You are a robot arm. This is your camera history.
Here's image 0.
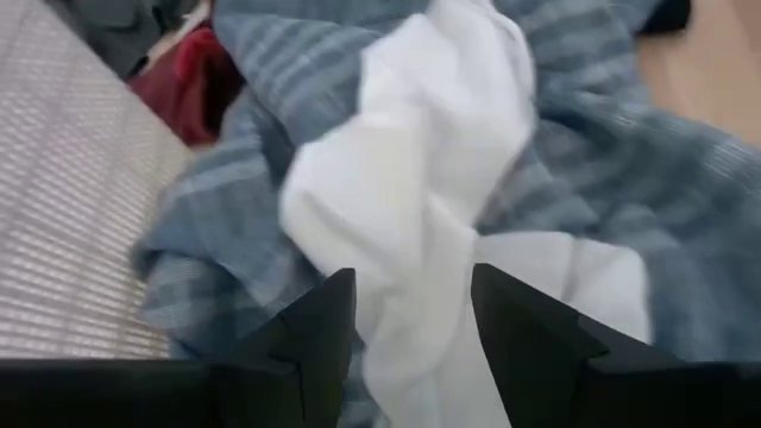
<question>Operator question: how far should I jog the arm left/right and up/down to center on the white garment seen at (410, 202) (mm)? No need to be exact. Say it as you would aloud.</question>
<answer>One millimetre to the left; sixteen millimetres up.</answer>
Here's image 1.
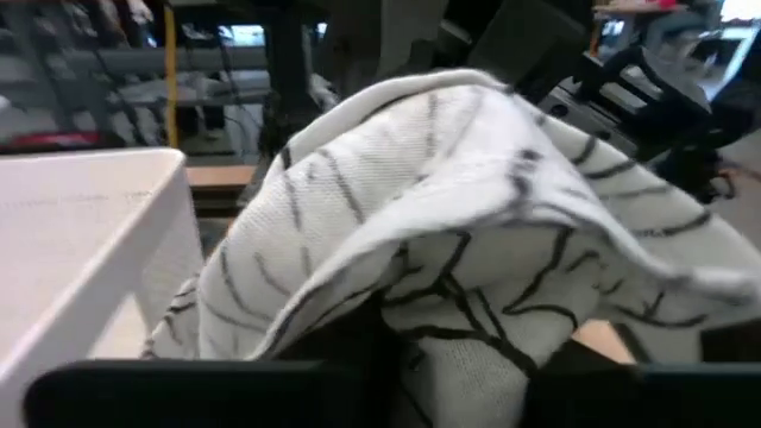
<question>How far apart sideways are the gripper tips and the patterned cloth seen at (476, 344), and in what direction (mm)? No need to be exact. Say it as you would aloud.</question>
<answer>Six millimetres to the right.</answer>
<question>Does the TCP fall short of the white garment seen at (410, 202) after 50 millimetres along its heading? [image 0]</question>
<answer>Nope.</answer>
